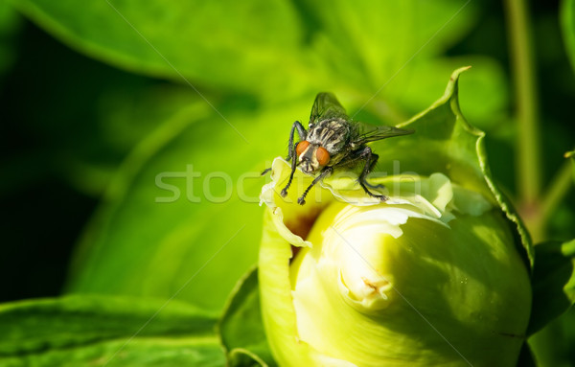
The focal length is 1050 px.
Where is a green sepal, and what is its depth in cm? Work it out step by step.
Location: (449, 155)
Endpoints: (411, 119), (532, 245)
Apparent size = √((532 - 411)² + (245 - 119)²) = 175 px
True size ≈ 1.6 cm
Distance = focal length × true size / apparent size = 1050 × 1.6 / 175 = 9.6 cm
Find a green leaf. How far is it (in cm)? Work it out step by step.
Location: (190, 217)
Endpoints: (105, 292), (307, 101)
Apparent size = √((307 - 105)² + (292 - 101)²) = 278 px
True size ≈ 3.4 cm
Distance = focal length × true size / apparent size = 1050 × 3.4 / 278 = 12.8 cm
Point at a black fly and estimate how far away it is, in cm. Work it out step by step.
Location: (334, 143)
Endpoints: (262, 173), (413, 131)
Apparent size = √((413 - 262)² + (173 - 131)²) = 157 px
True size ≈ 1.5 cm
Distance = focal length × true size / apparent size = 1050 × 1.5 / 157 = 10.0 cm
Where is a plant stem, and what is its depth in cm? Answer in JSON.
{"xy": [556, 192], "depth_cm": 11.5}
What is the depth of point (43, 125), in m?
0.17
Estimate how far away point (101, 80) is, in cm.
16.5
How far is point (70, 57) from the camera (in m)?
0.17
